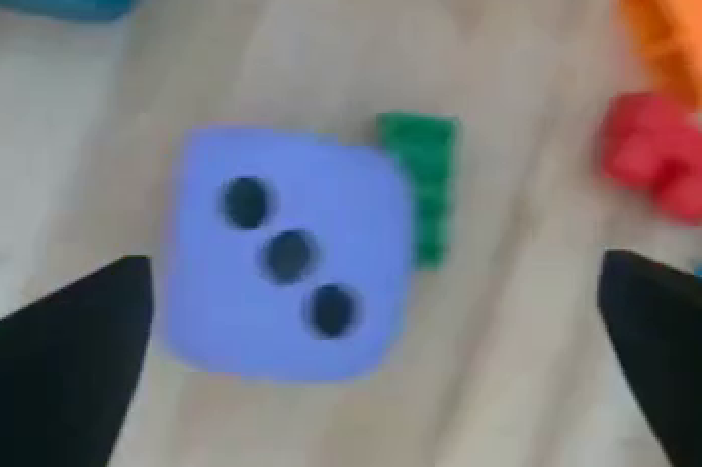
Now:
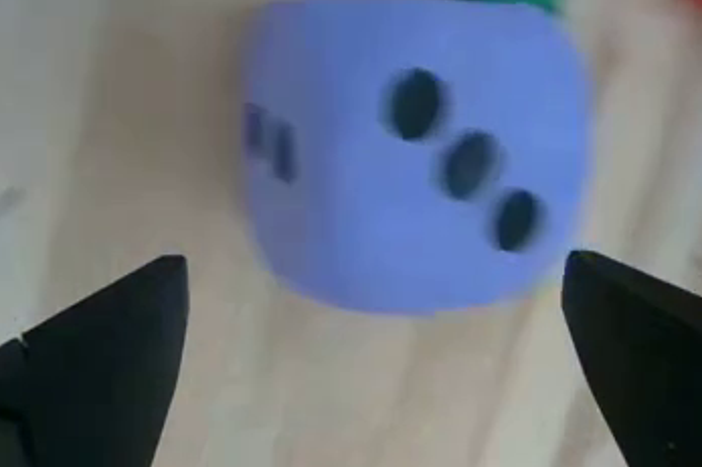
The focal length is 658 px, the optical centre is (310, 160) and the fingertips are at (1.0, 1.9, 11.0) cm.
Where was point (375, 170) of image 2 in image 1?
[211, 251]
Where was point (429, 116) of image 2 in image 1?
[261, 214]
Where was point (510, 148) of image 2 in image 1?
[326, 246]
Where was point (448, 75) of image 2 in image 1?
[278, 183]
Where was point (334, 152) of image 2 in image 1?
[179, 230]
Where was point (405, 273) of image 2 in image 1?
[231, 339]
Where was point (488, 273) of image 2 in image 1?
[309, 354]
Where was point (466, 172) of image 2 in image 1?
[288, 263]
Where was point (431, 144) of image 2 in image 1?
[258, 235]
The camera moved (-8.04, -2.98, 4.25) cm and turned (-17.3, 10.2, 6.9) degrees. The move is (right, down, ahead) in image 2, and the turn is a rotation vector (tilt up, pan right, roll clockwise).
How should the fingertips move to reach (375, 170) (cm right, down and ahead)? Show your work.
Match in image 1: (211, 251)
Lens distortion: small
With the camera's turn undone = (211, 251) rotated by (17.3, -10.2, -6.9) degrees = (86, 70)
Disparity in x = 86 - 375 = -289 px
Pixels from centre = 86 - 310 = -224 px
Depth = (focal length × move right - pixels from centre × move ahead) / disparity = (658 × (-8.04) - (-224) × 4.25) / (-289) = (-5290.32 - (-952)) / (-289) = -4338.32 / (-289) = 15.0 cm
Right of the camera = (x - centre x) × depth / focal length = (375 - 310) × 15.0 / 658 = 1.5 cm
Down from the camera = (y - centre y) × depth / focal length = (170 - 160) × 15.0 / 658 = 0.2 cm
Offset = (right, down, depth) - fingertips = (1.5, 0.2, 15.0) - (1.0, 1.9, 11.0) = (0.5, -1.7, 4.0) cm
Is that point where the fingertips would close? no
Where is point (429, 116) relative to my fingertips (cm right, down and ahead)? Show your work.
Match in image 1: (261, 214)
Lens distortion: small
With the camera's turn undone = (261, 214) rotated by (17.3, -10.2, -6.9) degrees = (132, 25)
Disparity in x = 132 - 429 = -297 px
Pixels from centre = 132 - 310 = -178 px
Depth = (focal length × move right - pixels from centre × move ahead) / disparity = (658 × (-8.04) - (-178) × 4.25) / (-297) = (-5290.32 - (-756.5)) / (-297) = -4533.82 / (-297) = 15.3 cm
Right of the camera = (x - centre x) × depth / focal length = (429 - 310) × 15.3 / 658 = 2.8 cm
Down from the camera = (y - centre y) × depth / focal length = (116 - 160) × 15.3 / 658 = -1.0 cm
Offset = (right, down, depth) - fingertips = (2.8, -1.0, 15.3) - (1.0, 1.9, 11.0) = (1.8, -2.9, 4.3) cm
Is that point where the fingertips would close? no
